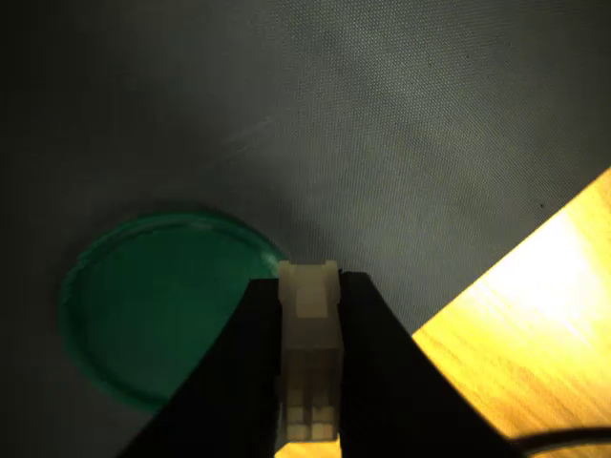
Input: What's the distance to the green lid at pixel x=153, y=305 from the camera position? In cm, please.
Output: The depth is 16.6 cm.
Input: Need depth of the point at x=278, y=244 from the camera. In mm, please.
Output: 161 mm.
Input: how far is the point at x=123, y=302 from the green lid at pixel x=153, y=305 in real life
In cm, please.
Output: Approximately 0.8 cm.
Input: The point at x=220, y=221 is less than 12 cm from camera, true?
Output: No
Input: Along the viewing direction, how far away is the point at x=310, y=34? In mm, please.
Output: It's about 141 mm away.
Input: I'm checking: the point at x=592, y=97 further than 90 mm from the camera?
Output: Yes
